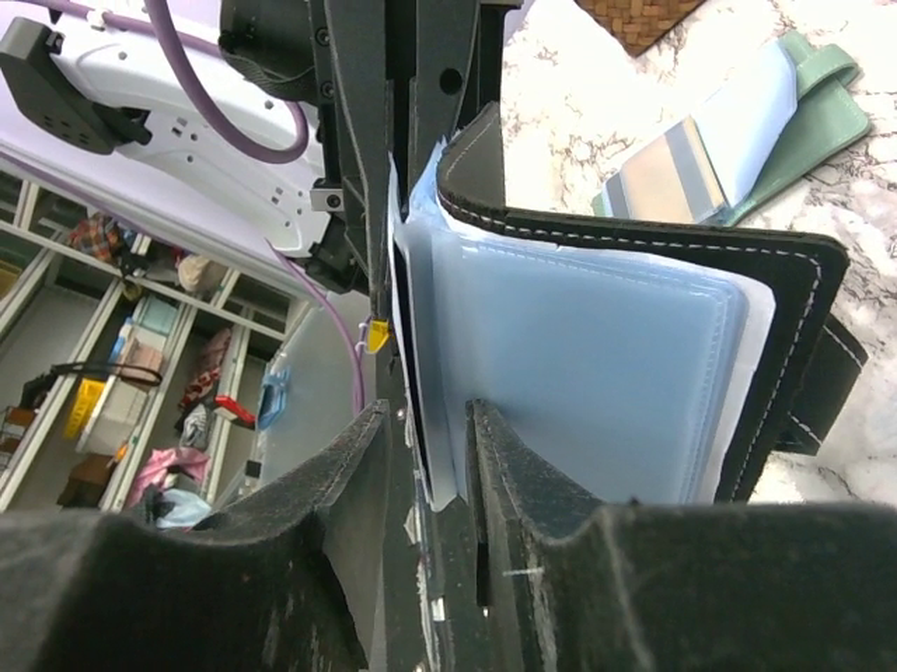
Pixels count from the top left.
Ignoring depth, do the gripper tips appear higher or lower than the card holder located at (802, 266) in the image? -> lower
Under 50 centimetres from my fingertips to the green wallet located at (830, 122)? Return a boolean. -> true
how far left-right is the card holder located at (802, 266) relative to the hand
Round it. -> right: 6 centimetres
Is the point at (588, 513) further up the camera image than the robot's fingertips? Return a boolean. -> false
